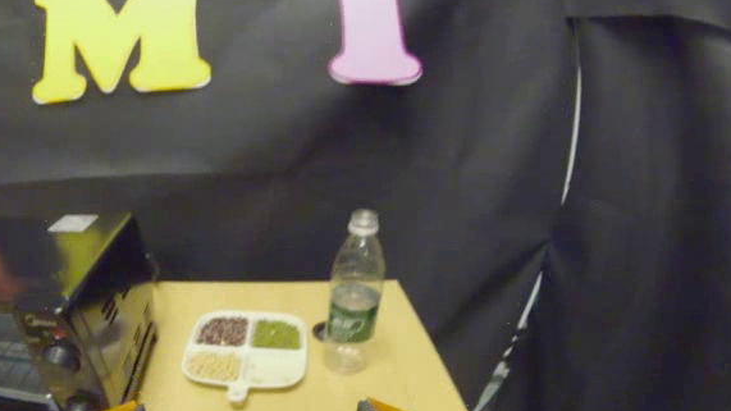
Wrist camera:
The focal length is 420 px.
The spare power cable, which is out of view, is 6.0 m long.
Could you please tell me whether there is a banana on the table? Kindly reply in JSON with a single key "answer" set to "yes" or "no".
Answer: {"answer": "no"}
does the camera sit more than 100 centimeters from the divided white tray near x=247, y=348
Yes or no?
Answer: No
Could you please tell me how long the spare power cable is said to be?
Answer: It is 6.0 m long.
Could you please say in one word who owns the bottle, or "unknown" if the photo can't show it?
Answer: Unknown
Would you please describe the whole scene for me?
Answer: A light wooden table stands in front of a dark cloth backdrop decorated with a yellow letter and a pink one. On the table are a clear plastic bottle with a green label and a white divided tray holding dark, green and pale beans or grains. A black appliance with knobs sits at the left.
